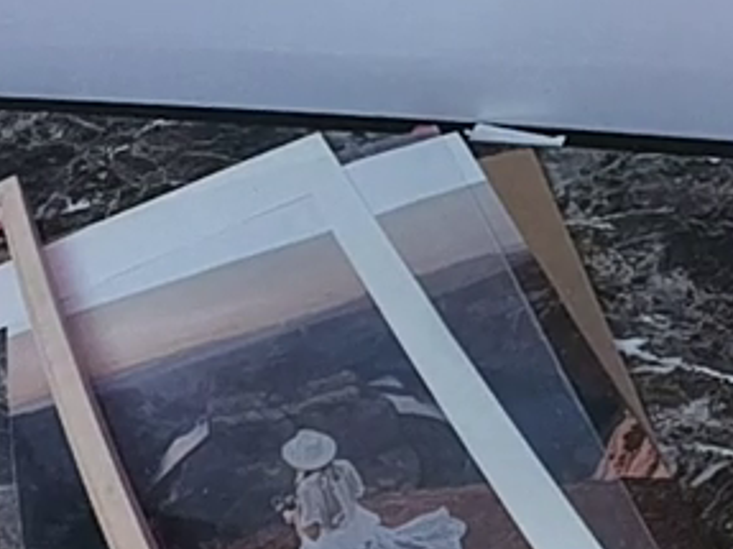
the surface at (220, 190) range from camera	53 cm
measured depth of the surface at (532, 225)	48 cm
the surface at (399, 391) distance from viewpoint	43 cm
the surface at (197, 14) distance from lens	56 cm
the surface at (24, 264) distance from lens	49 cm
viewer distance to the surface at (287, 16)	54 cm
